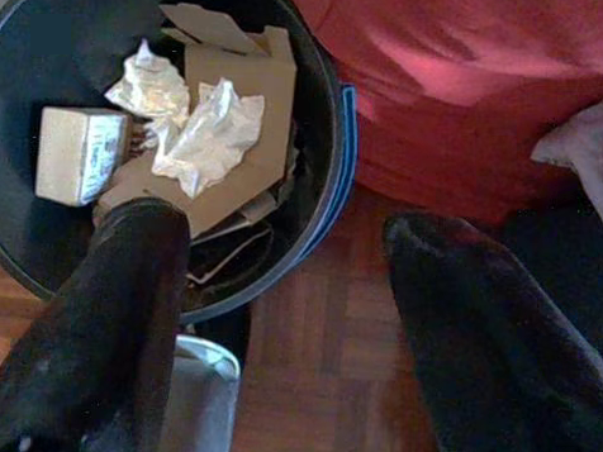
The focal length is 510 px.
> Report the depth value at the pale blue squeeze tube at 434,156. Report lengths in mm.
No pale blue squeeze tube in view, so I can't say.
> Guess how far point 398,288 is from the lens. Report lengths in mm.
99 mm
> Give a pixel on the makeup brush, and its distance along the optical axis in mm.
I don't see the makeup brush anywhere in the frame.
